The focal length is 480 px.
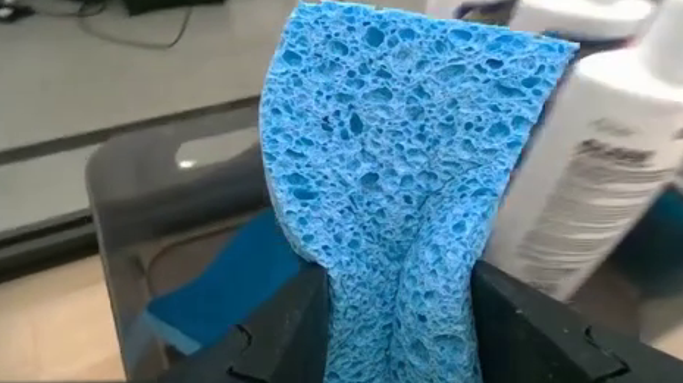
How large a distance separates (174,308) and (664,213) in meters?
0.264

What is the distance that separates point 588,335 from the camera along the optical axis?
0.223ft

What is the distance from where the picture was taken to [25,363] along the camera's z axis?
23.3 cm

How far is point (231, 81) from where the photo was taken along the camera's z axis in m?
1.851

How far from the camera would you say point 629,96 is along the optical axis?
172 millimetres

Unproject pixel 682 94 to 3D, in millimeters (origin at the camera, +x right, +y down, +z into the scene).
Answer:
(125, -35, 171)

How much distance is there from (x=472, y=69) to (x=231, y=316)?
0.531 ft

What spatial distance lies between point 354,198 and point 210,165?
6.99 inches

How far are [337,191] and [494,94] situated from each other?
0.040 metres

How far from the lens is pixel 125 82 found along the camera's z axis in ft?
5.861

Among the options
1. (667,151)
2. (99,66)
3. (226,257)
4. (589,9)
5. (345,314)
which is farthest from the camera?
(99,66)

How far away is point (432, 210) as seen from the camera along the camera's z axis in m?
0.101

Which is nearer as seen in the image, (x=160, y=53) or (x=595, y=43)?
(x=595, y=43)

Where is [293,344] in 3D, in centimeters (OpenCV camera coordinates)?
(-0.7, 2.2, 7.0)

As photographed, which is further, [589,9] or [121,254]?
[121,254]

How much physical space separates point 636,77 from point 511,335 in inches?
5.54

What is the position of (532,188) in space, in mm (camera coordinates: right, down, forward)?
(89, -1, 219)

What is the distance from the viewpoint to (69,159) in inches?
59.13

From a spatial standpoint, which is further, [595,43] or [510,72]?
[595,43]

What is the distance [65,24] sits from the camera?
202.7 centimetres

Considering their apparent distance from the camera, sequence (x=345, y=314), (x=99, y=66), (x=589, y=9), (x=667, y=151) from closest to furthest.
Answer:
(x=345, y=314) < (x=667, y=151) < (x=589, y=9) < (x=99, y=66)

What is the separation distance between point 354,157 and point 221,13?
2.313 m

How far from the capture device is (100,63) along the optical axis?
1.860 metres
